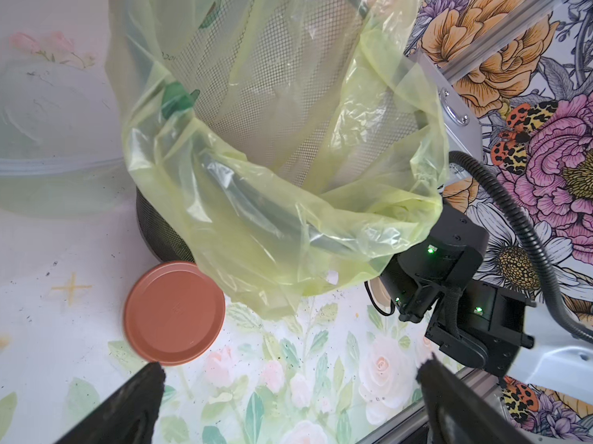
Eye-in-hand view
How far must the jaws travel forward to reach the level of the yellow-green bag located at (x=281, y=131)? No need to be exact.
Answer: 29 centimetres
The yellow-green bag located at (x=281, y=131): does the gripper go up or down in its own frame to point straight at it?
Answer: Up
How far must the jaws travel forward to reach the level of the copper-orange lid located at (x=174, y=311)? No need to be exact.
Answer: 11 centimetres
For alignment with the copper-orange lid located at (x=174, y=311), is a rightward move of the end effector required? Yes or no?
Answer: No
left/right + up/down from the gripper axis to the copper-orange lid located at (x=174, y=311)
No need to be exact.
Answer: 10 centimetres to the left; 7 centimetres down
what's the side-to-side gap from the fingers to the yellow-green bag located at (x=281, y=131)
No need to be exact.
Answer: 2 centimetres to the left
